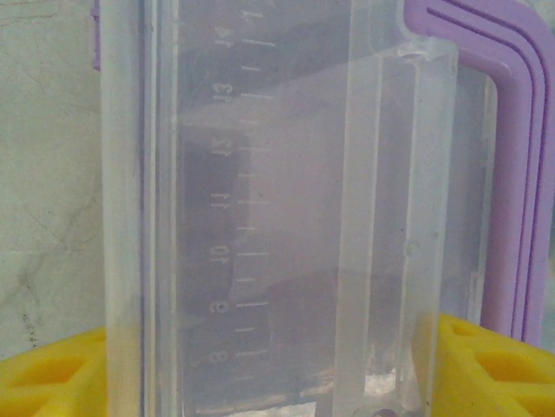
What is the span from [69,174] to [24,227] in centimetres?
3.2

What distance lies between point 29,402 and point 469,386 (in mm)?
76

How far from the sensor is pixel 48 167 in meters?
0.160

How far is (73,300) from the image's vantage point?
0.169m

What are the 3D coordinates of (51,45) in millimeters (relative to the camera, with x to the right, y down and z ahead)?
(-103, -76, 157)

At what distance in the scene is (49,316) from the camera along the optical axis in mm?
166

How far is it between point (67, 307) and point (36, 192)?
58 mm

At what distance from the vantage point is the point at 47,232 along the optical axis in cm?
16.2

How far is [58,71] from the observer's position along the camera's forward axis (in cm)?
15.9

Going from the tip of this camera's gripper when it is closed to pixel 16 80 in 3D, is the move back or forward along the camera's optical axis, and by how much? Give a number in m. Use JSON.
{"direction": "forward", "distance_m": 0.060}

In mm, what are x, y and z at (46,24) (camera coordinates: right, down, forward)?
(-104, -85, 155)

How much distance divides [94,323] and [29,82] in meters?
0.120

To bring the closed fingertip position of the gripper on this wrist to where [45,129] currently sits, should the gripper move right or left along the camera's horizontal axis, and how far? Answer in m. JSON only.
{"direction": "left", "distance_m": 0.108}

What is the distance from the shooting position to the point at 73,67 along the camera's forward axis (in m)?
0.161

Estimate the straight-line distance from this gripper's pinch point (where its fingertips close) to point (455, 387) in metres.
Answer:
0.047

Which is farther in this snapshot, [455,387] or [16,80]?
[16,80]

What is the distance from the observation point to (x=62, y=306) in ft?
0.549

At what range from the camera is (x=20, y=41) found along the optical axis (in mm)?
152

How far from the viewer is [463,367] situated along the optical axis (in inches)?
2.54

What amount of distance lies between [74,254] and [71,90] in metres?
0.079

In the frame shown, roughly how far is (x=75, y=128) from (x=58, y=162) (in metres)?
0.019

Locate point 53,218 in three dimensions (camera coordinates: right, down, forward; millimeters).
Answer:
(-106, 4, 163)

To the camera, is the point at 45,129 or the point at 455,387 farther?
the point at 45,129
